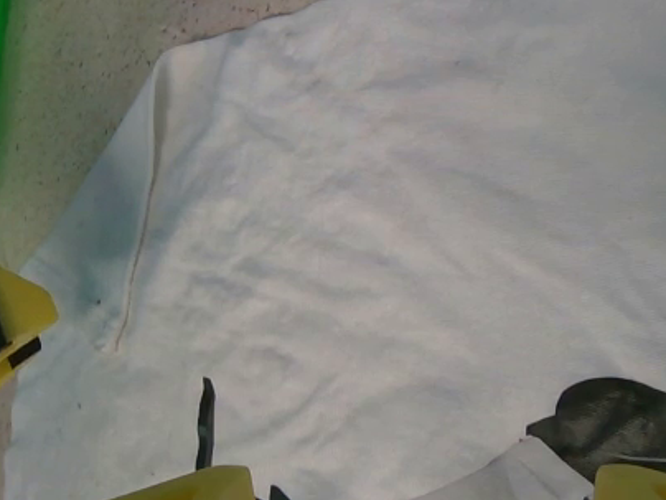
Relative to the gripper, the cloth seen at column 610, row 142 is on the right.
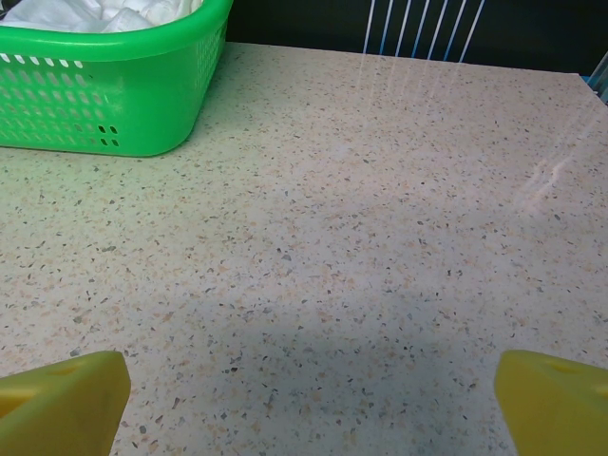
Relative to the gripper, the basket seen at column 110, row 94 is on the left.
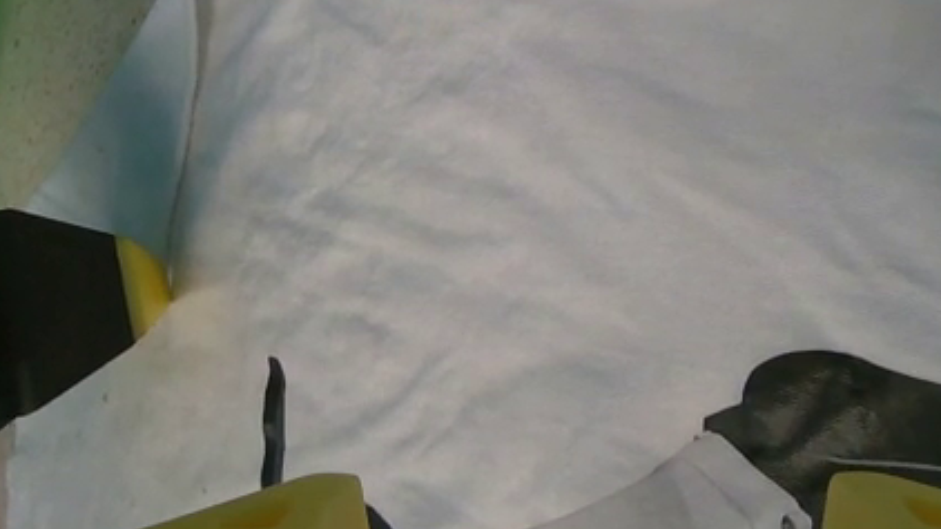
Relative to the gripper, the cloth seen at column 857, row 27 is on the right.
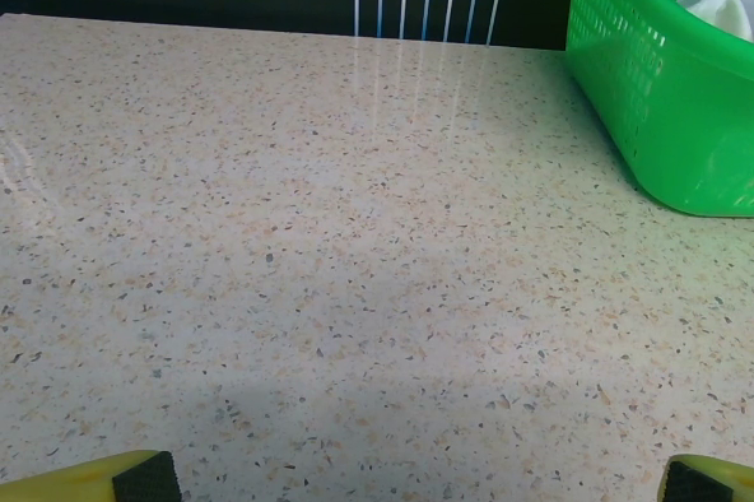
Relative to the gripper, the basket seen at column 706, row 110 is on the right.
